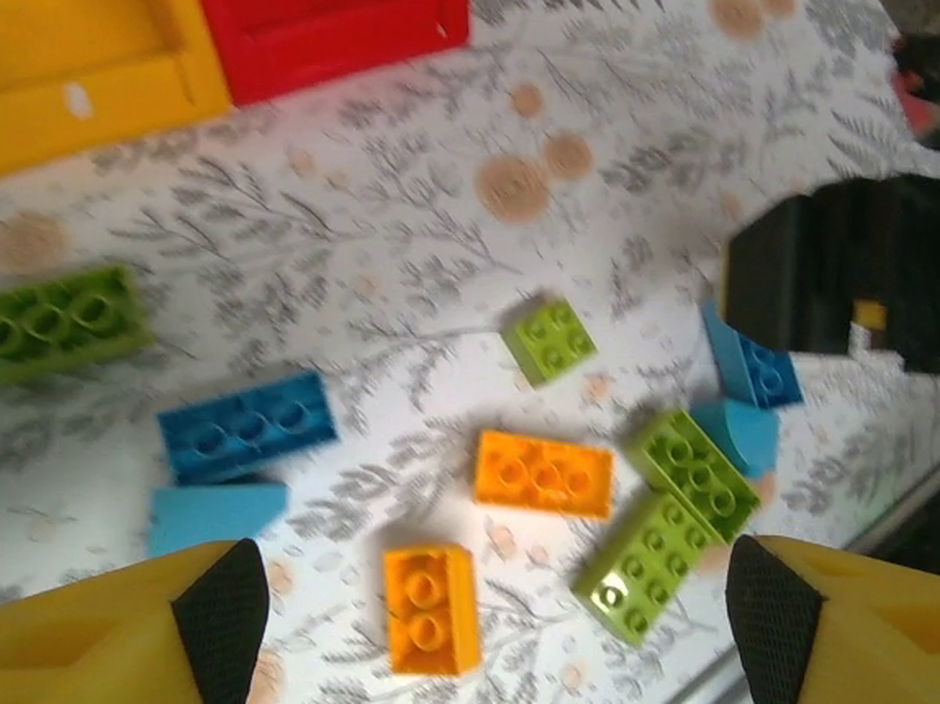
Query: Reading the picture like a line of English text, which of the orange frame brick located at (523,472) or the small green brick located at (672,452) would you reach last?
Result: the small green brick
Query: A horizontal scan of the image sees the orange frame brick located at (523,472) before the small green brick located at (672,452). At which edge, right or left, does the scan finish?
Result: right
